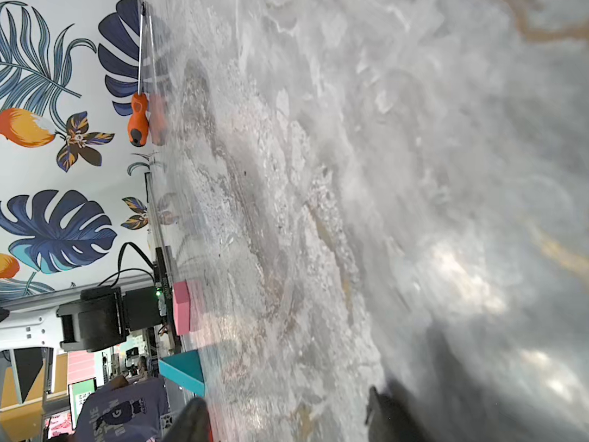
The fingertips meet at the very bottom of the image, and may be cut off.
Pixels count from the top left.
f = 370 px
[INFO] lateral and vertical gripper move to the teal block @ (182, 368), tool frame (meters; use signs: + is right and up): -0.115, -0.218
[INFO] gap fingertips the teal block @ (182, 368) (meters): 0.322
